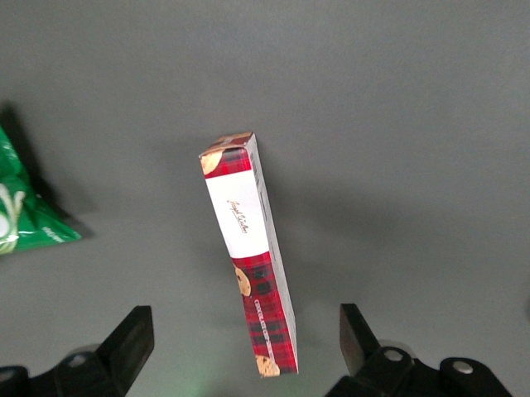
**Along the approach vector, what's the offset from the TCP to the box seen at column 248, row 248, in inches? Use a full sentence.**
Only counting the approach direction, the box seen at column 248, row 248 is forward of the fingertip plane by 4.5 inches.

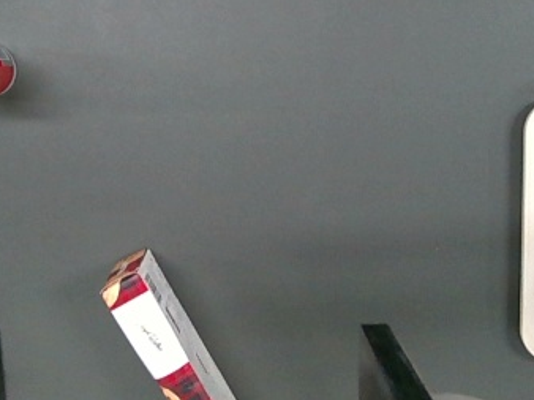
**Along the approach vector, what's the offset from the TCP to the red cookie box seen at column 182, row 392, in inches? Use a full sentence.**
Only counting the approach direction, the red cookie box seen at column 182, row 392 is forward of the fingertip plane by 13.5 inches.

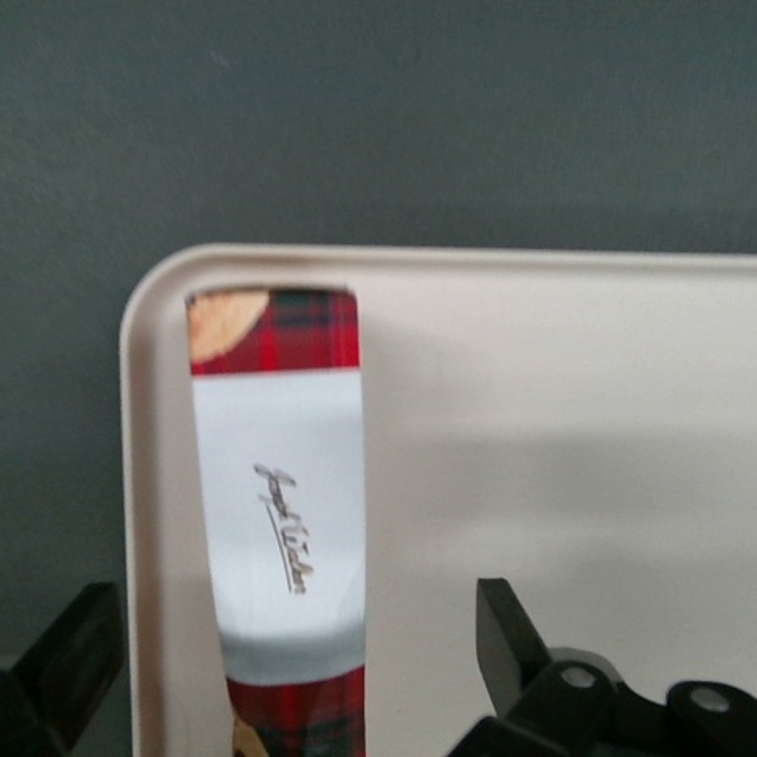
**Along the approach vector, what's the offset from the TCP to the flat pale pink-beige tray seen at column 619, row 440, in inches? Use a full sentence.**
Only counting the approach direction, the flat pale pink-beige tray seen at column 619, row 440 is forward of the fingertip plane by 2.5 inches.

